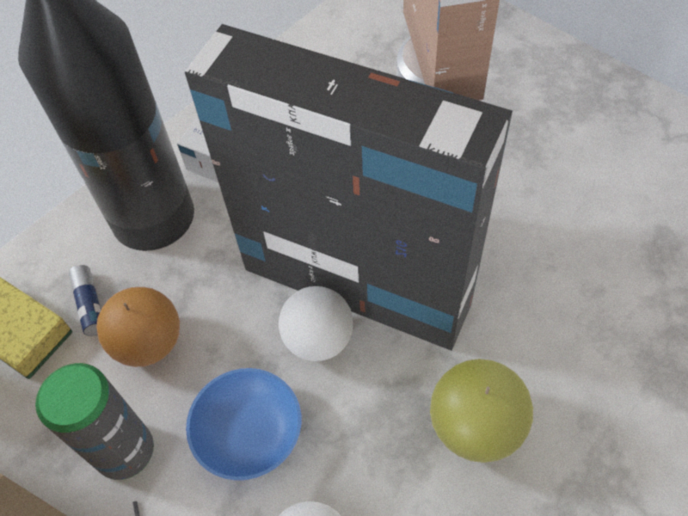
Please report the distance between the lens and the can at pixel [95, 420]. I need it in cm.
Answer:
53.6 centimetres.
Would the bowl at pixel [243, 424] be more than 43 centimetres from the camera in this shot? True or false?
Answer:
True.
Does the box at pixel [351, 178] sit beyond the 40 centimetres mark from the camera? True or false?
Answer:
True.
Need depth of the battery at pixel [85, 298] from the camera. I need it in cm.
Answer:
71.3 centimetres.
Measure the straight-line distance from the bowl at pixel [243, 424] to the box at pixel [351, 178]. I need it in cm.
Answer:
25.6 centimetres.
